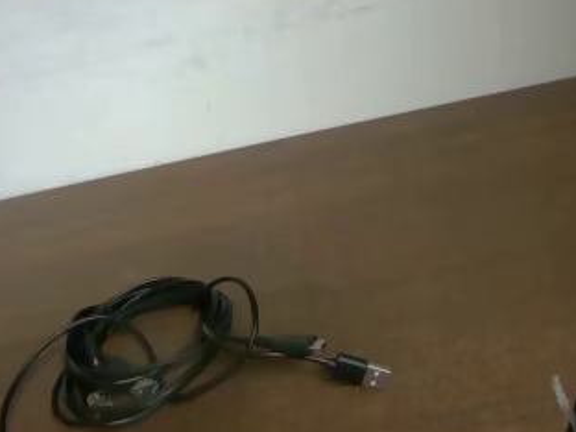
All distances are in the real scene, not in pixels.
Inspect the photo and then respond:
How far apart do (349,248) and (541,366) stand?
162 millimetres

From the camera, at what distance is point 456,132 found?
563mm

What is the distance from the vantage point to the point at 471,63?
60.6 centimetres

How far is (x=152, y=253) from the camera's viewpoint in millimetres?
493

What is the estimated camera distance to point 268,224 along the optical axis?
0.492m

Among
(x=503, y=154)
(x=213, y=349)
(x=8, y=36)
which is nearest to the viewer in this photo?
(x=213, y=349)

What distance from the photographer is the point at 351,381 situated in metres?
0.330

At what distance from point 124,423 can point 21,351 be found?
0.124 metres

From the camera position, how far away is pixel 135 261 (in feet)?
1.599

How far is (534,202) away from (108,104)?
0.420 meters

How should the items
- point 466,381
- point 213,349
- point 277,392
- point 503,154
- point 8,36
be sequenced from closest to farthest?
point 466,381 < point 277,392 < point 213,349 < point 503,154 < point 8,36

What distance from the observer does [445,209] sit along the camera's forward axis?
455mm

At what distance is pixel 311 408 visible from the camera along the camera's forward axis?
321 mm

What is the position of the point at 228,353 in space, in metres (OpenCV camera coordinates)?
(-0.037, 0.084, 0.370)

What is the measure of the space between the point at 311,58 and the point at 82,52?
228 millimetres

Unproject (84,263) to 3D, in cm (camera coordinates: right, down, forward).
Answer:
(-17.1, 3.9, 50.2)

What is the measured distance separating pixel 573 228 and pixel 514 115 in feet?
0.644

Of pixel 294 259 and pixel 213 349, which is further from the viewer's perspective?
pixel 294 259

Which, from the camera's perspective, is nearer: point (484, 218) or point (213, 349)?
point (213, 349)

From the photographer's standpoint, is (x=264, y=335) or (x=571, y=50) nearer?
(x=264, y=335)

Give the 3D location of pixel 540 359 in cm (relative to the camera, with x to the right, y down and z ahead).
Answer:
(13.2, 7.5, 31.7)

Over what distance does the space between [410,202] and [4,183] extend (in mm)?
446

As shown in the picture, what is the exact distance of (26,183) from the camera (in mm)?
655
